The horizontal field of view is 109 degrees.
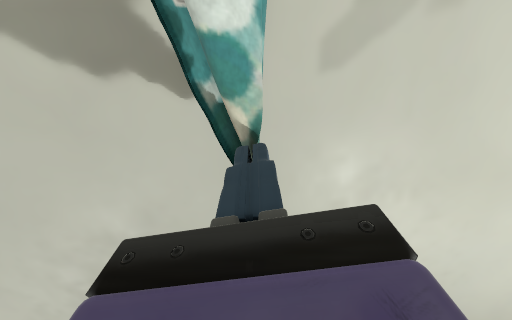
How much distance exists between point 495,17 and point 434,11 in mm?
67

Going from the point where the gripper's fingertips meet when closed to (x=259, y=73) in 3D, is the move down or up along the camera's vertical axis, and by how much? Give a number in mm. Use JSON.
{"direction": "up", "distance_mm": 63}

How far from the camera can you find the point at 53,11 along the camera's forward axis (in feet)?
0.573

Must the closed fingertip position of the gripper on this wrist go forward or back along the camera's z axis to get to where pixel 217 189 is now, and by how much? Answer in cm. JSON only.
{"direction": "forward", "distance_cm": 9.9}

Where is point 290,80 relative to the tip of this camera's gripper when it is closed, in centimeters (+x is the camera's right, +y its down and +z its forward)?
(4.0, -8.7, 5.2)

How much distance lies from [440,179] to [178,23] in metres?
0.360

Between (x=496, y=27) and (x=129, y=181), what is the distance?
453 millimetres

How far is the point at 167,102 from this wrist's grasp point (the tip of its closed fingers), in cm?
12.9

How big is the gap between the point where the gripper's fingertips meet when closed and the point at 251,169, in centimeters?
3.8

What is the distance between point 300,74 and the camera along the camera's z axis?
0.204m

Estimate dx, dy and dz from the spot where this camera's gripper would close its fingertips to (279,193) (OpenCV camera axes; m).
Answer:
(0.013, 0.017, -0.062)

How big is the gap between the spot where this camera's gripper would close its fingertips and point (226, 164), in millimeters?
94

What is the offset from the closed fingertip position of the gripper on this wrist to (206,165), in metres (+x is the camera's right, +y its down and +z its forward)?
(-0.062, 0.008, 0.085)

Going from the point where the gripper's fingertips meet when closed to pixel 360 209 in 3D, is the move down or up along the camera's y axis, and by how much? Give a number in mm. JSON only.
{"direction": "down", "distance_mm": 17}

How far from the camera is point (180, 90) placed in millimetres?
205

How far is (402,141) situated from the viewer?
23.8 centimetres

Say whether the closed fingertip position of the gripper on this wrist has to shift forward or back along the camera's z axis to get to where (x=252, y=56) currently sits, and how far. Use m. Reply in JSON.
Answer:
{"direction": "back", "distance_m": 0.025}

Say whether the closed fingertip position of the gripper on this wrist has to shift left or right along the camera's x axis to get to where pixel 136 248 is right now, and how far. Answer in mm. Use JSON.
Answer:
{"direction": "left", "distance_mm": 41}

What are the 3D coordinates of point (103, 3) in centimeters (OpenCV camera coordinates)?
(-14.3, -14.7, 17.4)

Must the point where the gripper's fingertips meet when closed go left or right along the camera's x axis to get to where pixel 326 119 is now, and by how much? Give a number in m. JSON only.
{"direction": "right", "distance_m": 0.087}
